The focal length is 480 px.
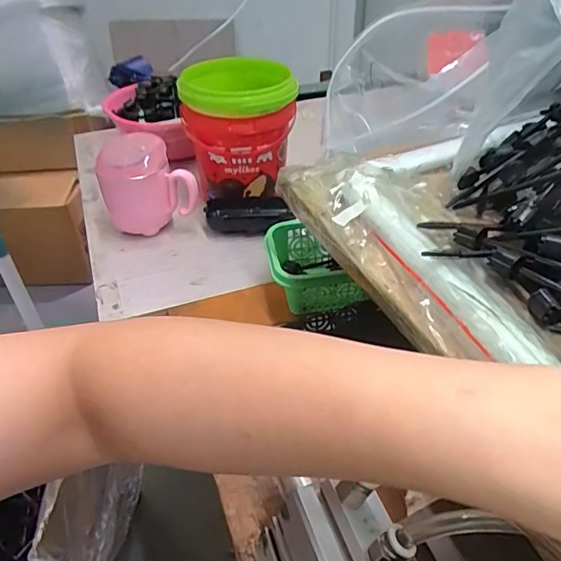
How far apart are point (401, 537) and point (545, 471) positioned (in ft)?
0.324

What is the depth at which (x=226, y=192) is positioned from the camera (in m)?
0.583

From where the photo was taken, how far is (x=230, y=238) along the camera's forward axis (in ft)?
1.881

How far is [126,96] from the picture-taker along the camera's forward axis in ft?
2.378

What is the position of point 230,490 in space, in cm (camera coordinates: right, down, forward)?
(-3.5, 14.4, 33.2)

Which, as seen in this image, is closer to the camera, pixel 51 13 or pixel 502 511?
pixel 502 511

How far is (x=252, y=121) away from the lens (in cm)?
51.4

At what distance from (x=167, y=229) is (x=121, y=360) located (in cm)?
39.4

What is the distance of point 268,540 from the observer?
244 millimetres

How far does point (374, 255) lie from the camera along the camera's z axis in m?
0.308

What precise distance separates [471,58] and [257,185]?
262 mm

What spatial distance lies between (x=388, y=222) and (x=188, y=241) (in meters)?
0.312

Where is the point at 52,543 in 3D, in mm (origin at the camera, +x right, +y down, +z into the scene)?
(-274, 316, 580)

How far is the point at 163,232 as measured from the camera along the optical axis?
57.6 centimetres

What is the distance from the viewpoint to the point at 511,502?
0.133 metres

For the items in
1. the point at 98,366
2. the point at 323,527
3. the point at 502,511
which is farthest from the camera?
the point at 323,527

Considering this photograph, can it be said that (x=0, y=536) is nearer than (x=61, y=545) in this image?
No

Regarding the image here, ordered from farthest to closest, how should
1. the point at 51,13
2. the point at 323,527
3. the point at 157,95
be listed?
1. the point at 51,13
2. the point at 157,95
3. the point at 323,527

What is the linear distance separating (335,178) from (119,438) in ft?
0.793

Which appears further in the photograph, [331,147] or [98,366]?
[331,147]

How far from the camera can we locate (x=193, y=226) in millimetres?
577

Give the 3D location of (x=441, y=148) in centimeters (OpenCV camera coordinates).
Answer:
(13.4, -11.0, 40.1)

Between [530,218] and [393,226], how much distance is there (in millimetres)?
82
